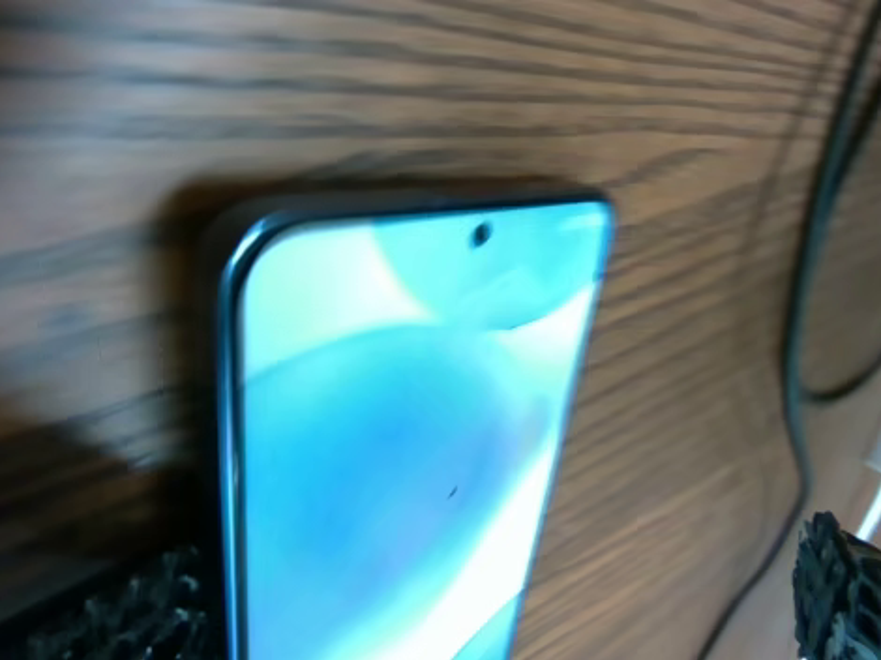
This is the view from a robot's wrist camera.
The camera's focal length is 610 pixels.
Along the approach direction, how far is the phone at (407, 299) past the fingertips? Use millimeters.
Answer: 8
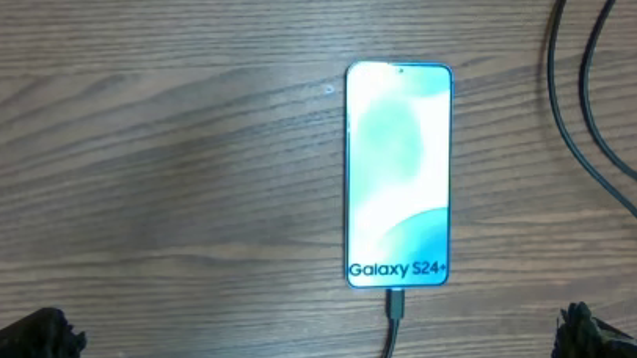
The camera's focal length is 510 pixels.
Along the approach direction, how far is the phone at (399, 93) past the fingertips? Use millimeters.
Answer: 269
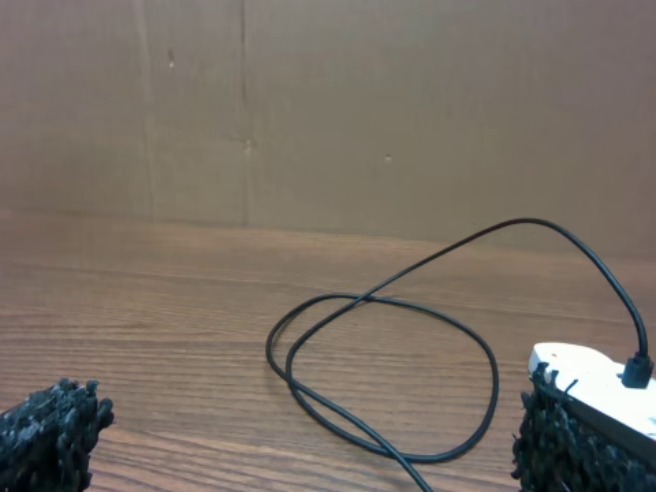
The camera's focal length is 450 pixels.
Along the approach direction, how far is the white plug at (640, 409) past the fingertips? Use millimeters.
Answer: 135
